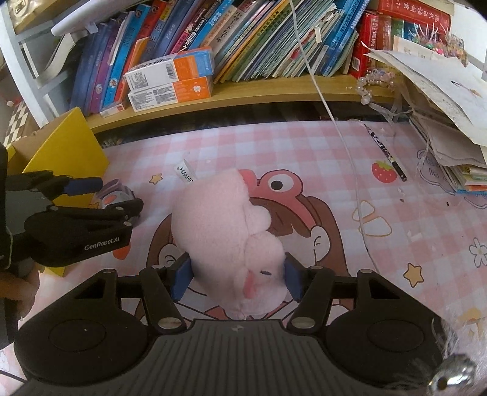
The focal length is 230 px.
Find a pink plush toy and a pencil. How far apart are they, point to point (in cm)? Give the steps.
Pink plush toy: at (225, 219), depth ~ 13.6 cm
Pencil: at (385, 149), depth ~ 26.4 cm
Offset across the image ~ 23.4 cm
Depth offset = 26.4 - 13.6 = 12.8 cm
Straight-line distance = sqrt(offset across the image**2 + depth offset**2) = sqrt(23.4**2 + 12.8**2) = 26.7 cm
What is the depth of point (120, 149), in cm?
36.3
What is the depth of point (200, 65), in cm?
30.1
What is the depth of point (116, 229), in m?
0.154
